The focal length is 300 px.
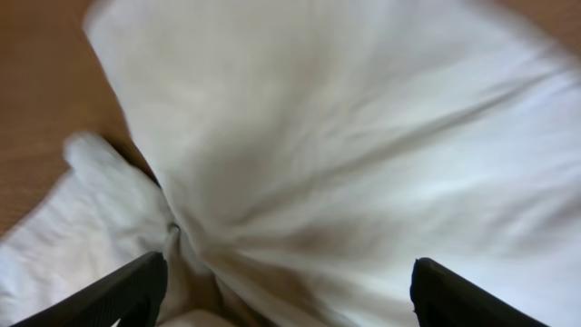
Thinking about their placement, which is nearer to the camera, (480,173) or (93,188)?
(480,173)

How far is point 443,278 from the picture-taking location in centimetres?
7.7

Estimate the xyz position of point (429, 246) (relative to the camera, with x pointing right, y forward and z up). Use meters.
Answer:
(0.097, 0.207, -0.058)

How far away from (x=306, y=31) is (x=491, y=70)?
5.00 inches

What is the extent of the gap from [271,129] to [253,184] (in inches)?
1.66

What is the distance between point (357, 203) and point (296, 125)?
70 mm

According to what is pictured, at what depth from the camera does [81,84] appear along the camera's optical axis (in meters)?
0.221

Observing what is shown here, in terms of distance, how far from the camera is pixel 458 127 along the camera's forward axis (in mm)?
200

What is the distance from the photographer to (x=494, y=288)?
206 millimetres

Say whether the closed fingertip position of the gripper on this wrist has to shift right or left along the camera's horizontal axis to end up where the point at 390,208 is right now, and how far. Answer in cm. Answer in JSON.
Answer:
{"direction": "right", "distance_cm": 7.0}

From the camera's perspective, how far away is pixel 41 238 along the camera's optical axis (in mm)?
233

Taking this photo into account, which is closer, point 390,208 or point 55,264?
point 390,208

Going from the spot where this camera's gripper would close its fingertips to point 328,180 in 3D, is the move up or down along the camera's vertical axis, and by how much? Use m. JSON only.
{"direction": "up", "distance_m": 0.022}

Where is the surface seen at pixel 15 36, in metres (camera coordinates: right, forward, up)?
(-0.210, 0.223, 0.097)

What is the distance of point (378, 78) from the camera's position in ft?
0.662

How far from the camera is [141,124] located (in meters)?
0.219

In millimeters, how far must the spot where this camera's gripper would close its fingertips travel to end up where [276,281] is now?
135

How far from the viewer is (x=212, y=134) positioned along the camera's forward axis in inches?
8.46

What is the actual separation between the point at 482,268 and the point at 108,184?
0.282 meters

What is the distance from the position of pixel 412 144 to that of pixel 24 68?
0.968 ft

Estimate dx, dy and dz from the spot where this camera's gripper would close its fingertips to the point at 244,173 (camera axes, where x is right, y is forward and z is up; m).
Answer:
(-0.034, 0.120, 0.027)

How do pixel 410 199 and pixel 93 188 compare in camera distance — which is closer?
pixel 410 199

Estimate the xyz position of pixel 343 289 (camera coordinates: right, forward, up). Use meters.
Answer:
(0.038, 0.215, -0.091)

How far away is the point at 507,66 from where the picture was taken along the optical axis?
0.194 meters
